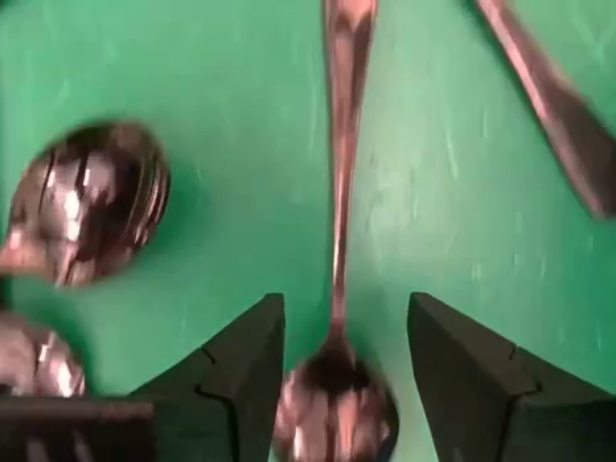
How do I get my jaws over to the dark metal spoon near (x=336, y=434)? Need all three directions.
=> Left: 0.0 cm / down: 4.1 cm / forward: 0.1 cm.
